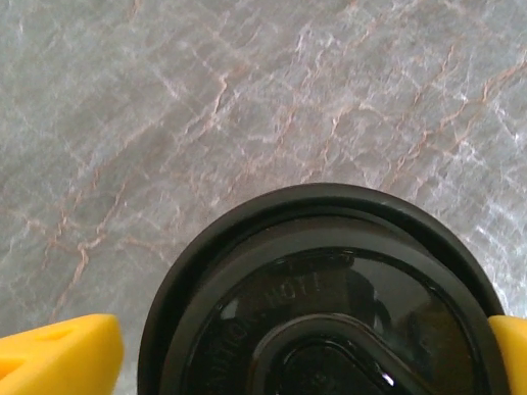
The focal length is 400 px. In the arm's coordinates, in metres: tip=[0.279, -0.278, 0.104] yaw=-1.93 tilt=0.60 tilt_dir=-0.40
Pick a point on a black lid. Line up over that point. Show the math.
Black lid: pixel (313, 312)
Going straight down, the gripper lands at: (300, 334)
Error right in the image ≈ 0.003 m
Error up in the image ≈ 0.006 m
Image right, in the arm's axes = (cos(yaw), sin(yaw)) = (cos(-1.93), sin(-1.93)) = (-0.352, -0.936)
Image up, in the arm's axes = (-sin(yaw), cos(yaw)) = (0.936, -0.352)
Move = error right * image right + error up * image up = 0.003 * (-0.352, -0.936) + 0.006 * (0.936, -0.352) = (0.005, -0.005) m
Goal = tip + move = (0.279, -0.278) + (0.005, -0.005) = (0.284, -0.283) m
Length of the move = sqrt(0.005^2 + (-0.005)^2) = 0.007 m
Lined up before moving (within 0.02 m)? 0.007 < 0.02, so yes
